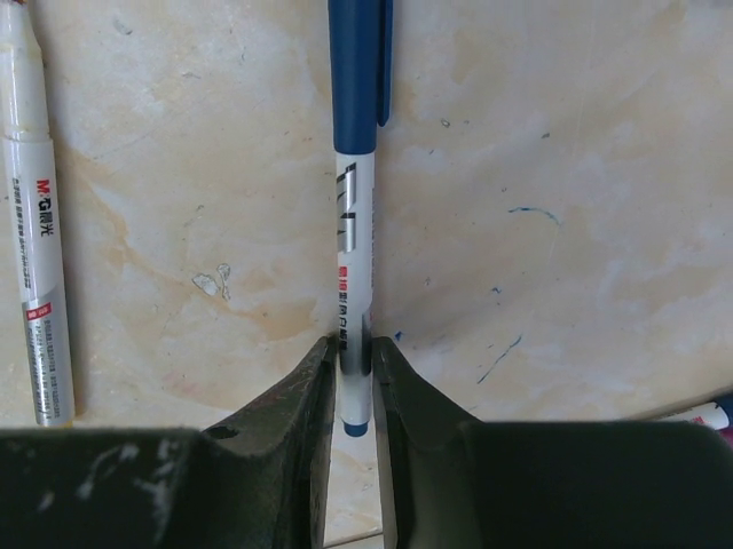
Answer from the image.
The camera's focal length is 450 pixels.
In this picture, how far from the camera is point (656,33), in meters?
Around 0.114 meters.

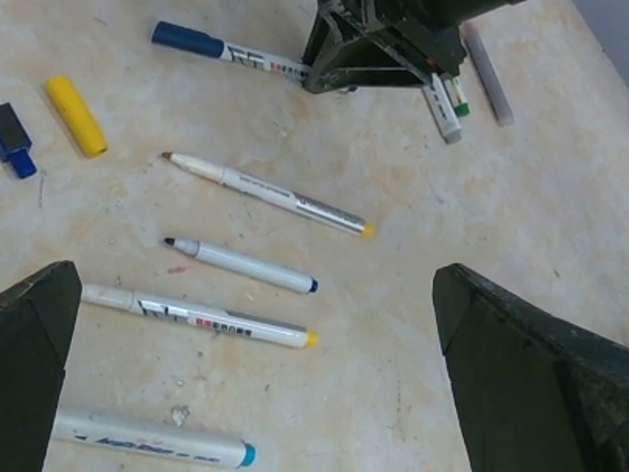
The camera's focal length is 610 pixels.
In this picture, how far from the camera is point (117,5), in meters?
Around 0.321 meters.

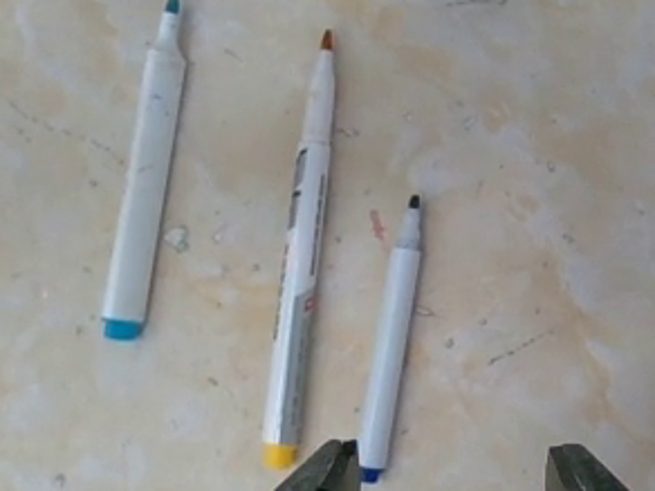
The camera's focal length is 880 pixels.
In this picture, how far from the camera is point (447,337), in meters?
Around 0.264 meters.

